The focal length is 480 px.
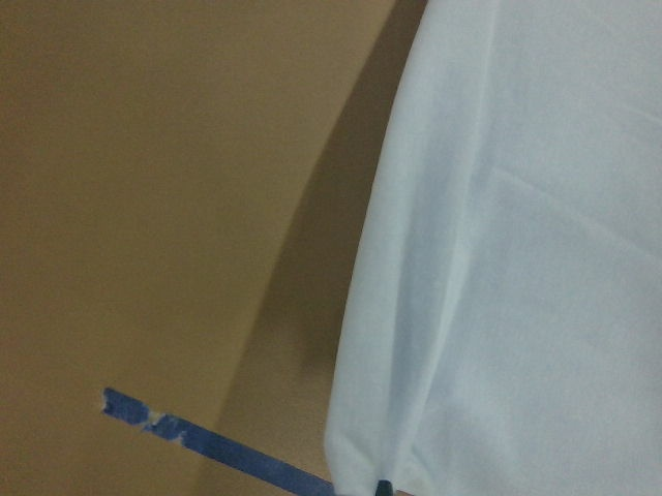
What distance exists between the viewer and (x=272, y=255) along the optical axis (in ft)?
0.66

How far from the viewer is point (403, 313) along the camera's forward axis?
0.594 feet

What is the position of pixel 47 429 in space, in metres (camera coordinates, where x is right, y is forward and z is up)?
(-0.114, 0.192, -0.072)

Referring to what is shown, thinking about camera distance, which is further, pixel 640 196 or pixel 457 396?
pixel 640 196

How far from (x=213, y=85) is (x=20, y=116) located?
3.05 inches

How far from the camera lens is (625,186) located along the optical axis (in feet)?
0.69

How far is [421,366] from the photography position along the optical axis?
181 millimetres

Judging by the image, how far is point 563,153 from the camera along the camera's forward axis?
20.6cm

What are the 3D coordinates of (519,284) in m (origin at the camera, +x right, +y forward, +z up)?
(0.078, 0.200, -0.014)

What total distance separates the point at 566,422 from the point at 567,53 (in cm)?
15.7

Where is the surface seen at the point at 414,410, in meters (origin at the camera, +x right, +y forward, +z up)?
(0.031, 0.178, -0.059)

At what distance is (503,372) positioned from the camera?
19.6 centimetres

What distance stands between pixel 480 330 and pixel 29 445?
0.612 ft

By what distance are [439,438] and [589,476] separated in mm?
70

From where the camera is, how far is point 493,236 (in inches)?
7.84

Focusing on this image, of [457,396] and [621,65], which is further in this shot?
[621,65]

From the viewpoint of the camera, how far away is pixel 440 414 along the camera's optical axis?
0.611ft

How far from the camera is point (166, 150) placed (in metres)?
0.20

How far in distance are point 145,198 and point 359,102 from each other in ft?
0.32

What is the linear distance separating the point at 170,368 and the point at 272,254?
0.06m
